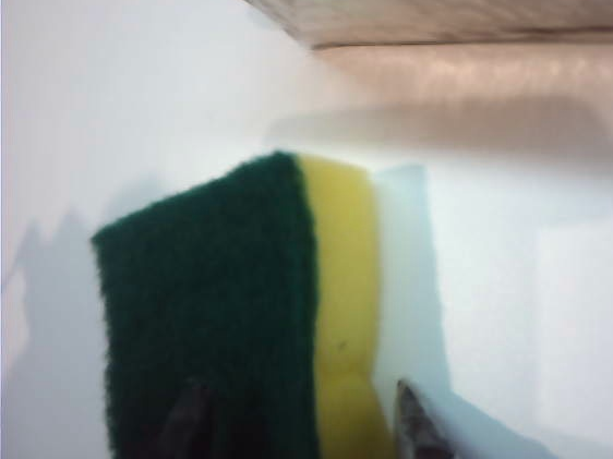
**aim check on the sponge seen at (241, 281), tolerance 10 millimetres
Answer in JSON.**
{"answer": false}

